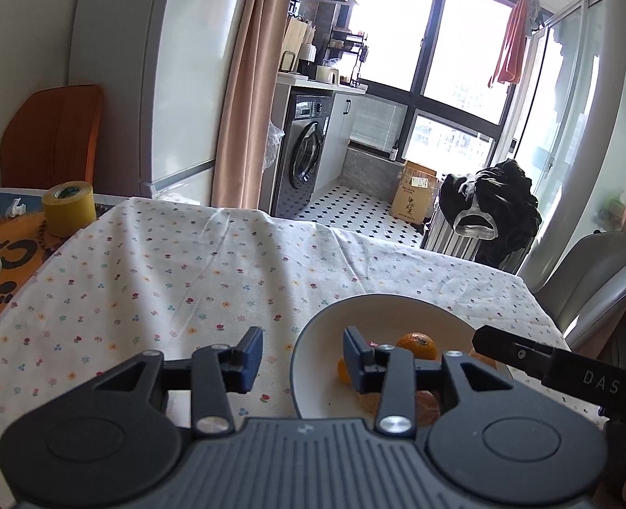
Say the depth of pixel [148, 143]. Report lengths in cm. Just the number. 76.0
Of pixel [397, 35] and the yellow tape roll at [68, 209], which is a longer way from the camera? pixel [397, 35]
the depth at the flowered tablecloth at [161, 273]? Report lengths in cm. Just the number. 31.0
What's the straight distance from the flowered tablecloth at [161, 273] over to the yellow tape roll at [68, 209]? Report lengths in cm. Just the number. 17.0
Say whether pixel [152, 275] is located less than 48 centimeters from the camera that shot this. True or false? True.
Determine whether pixel [233, 135] is located at a distance greater than 300 centimeters from the camera. True or false? False.
Pixel [436, 151] is how far from the camera? Report lengths in cm. Just the number. 253.4
